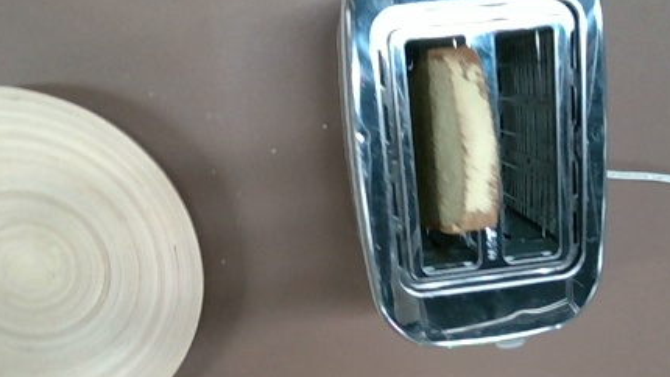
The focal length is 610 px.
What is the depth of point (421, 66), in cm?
34.7
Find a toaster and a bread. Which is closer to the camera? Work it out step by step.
Toaster: pixel (589, 103), depth ≈ 36.2 cm
Bread: pixel (455, 139), depth ≈ 32.3 cm
Comparison: 32.3 < 36.2
Answer: bread
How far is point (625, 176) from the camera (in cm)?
56.2
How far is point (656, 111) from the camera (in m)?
0.551
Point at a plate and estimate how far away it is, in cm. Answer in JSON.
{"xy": [27, 260], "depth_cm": 49.7}
